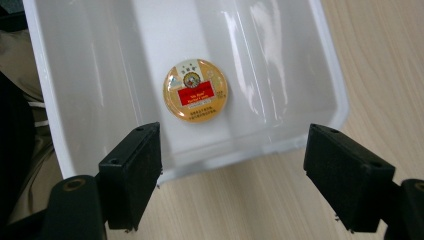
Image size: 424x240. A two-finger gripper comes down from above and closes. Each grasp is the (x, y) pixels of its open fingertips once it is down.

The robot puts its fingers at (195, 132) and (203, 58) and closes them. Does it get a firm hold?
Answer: No

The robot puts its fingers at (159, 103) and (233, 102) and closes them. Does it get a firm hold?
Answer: Yes

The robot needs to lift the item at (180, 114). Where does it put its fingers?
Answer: [[158, 100], [233, 87]]

